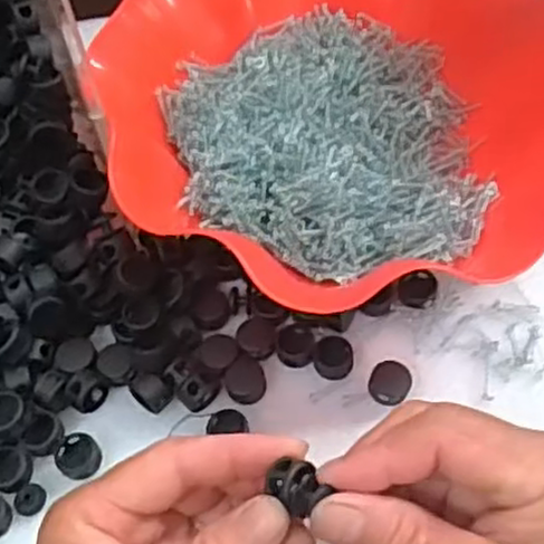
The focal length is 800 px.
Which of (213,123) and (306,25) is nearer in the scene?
(213,123)

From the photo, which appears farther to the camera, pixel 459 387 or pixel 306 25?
pixel 306 25

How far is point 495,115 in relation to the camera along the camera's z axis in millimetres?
393

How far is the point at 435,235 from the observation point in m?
0.34

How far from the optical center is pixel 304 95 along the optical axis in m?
0.40

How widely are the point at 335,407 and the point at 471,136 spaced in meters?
0.16

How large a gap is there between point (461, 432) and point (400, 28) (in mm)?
260

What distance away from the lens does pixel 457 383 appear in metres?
0.34

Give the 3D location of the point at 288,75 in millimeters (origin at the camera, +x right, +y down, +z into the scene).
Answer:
(9, -99, 404)

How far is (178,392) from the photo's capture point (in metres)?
0.33

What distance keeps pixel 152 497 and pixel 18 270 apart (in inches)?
5.43

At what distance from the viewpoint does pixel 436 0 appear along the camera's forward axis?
0.41m

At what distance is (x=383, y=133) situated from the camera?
0.39 m

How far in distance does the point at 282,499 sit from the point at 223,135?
187 mm

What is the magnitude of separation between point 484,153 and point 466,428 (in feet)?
0.64

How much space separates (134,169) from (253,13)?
0.13 metres

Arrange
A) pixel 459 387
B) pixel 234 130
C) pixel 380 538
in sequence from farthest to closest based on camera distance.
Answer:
pixel 234 130, pixel 459 387, pixel 380 538

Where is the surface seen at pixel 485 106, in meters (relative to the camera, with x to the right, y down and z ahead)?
(0.108, -0.084, 0.400)

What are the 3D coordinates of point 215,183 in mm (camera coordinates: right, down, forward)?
(-25, -40, 362)

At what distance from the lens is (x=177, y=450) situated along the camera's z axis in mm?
266

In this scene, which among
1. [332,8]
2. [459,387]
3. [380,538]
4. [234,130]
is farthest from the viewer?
[332,8]

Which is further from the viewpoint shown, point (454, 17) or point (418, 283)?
point (454, 17)

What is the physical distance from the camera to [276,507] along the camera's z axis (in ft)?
0.83
